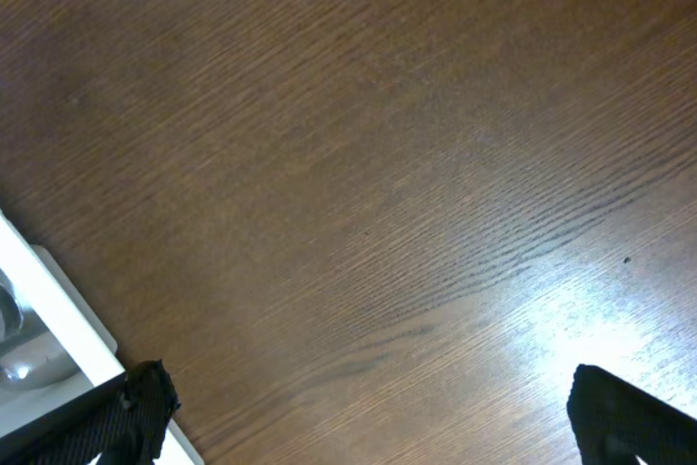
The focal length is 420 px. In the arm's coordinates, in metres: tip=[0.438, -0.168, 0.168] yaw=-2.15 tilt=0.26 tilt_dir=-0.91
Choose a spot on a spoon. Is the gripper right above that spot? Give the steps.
Spoon: at (27, 362)
Going straight down, the gripper lands at: (344, 237)
Error right in the image ≈ -0.191 m
Error up in the image ≈ -0.072 m
Image right, in the arm's axes = (cos(yaw), sin(yaw)) = (cos(-2.15), sin(-2.15)) = (-0.547, -0.837)
Image up, in the arm's axes = (-sin(yaw), cos(yaw)) = (0.837, -0.547)
Move = error right · image right + error up · image up = -0.191 · (-0.547, -0.837) + (-0.072) · (0.837, -0.547) = (0.044, 0.199) m
Goal = tip + move = (0.438, -0.168) + (0.044, 0.199) = (0.482, 0.031) m
Length of the move = √(0.044² + 0.199²) = 0.204 m
Lined up (within 0.02 m)? 0.204 ≥ 0.02, so no
